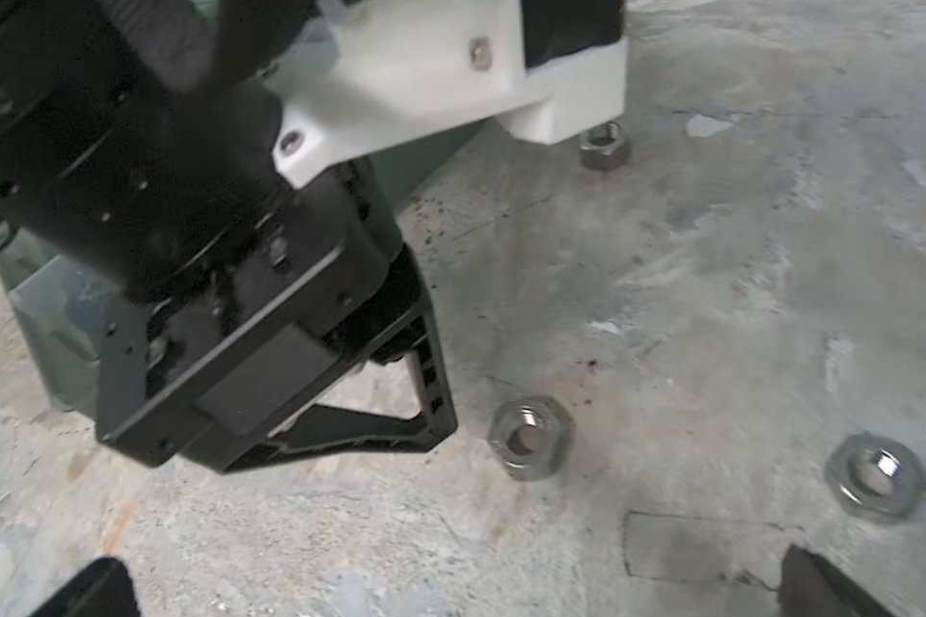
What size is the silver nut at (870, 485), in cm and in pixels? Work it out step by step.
Actual size: about 2.6 cm
Endpoints: (856, 515), (893, 440)
Apparent size = sqrt((893 - 856)^2 + (515 - 440)^2) = 84 px
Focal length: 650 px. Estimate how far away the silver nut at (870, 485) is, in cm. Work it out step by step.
Depth = focal length * actual size / apparent size = 650 * 2.6 / 84 = 20.1 cm
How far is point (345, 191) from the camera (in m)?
0.134
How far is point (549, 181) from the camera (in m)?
0.315
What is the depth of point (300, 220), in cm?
13.3
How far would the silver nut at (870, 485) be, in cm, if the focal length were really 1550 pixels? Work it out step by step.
Depth = focal length * actual size / apparent size = 1550 * 2.6 / 84 = 48.0 cm
